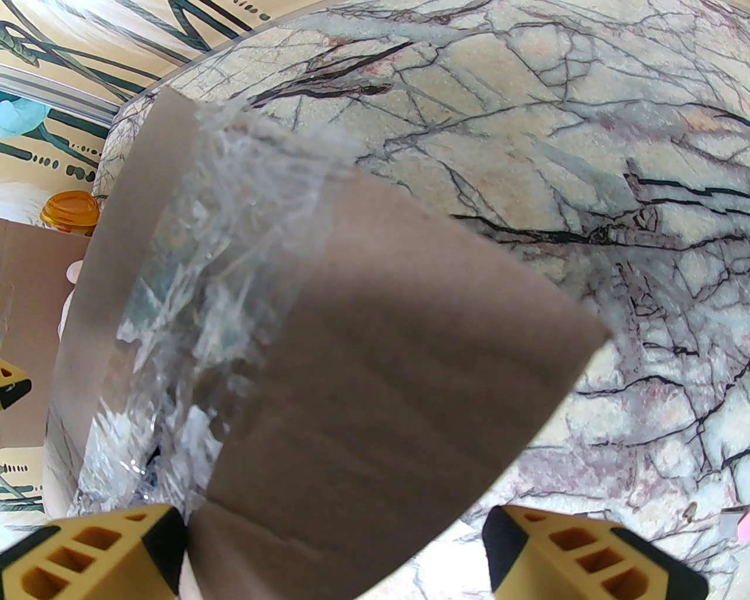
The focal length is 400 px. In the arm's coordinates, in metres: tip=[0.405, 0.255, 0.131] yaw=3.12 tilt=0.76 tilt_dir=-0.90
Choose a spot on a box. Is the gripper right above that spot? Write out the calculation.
Box: at (381, 381)
Going straight down, the gripper lands at: (346, 499)
Offset right in the picture ≈ 0.018 m
Offset up in the picture ≈ 0.033 m
Picture right, in the arm's axes = (cos(yaw), sin(yaw)) = (cos(3.12), sin(3.12)) = (-1.000, 0.022)
Picture up, in the arm's axes = (-sin(yaw), cos(yaw)) = (-0.022, -1.000)
Move = offset right × picture right + offset up × picture up = 0.018 × (-1.000, 0.022) + 0.033 × (-0.022, -1.000) = (-0.019, -0.033) m
Goal = tip + move = (0.405, 0.255) + (-0.019, -0.033) = (0.386, 0.222) m
Length of the move = √((-0.019)² + (-0.033)²) = 0.038 m
Lined up (within 0.02 m)? 0.038 ≥ 0.02, so no
